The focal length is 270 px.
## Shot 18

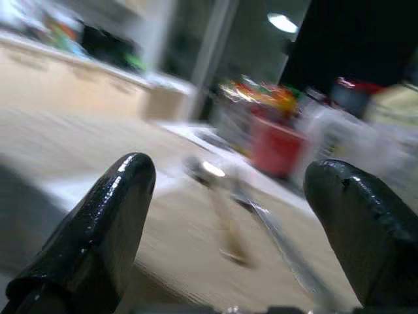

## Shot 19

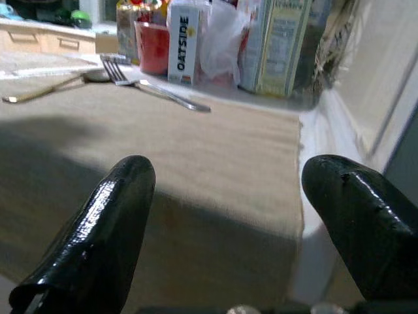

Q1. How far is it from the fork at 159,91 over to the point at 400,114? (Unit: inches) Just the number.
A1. 11.7

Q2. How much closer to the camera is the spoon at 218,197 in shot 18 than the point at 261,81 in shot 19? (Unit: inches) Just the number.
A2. 6.7

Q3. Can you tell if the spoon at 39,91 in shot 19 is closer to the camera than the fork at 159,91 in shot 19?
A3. yes

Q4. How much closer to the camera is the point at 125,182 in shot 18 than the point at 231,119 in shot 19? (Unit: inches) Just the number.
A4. 7.6

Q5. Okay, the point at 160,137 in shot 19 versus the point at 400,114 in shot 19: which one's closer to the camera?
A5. point at 400,114 in shot 19

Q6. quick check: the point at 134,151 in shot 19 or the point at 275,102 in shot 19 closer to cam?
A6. point at 134,151 in shot 19

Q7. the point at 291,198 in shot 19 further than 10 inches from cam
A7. no

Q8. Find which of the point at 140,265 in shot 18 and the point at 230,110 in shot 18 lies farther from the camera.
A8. point at 230,110 in shot 18

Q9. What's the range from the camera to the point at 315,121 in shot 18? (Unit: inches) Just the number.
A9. 14.8

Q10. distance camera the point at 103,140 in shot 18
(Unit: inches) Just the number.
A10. 12.3

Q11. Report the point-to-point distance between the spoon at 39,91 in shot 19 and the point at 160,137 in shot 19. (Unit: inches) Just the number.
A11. 6.3

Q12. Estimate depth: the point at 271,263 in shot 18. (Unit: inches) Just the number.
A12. 7.1

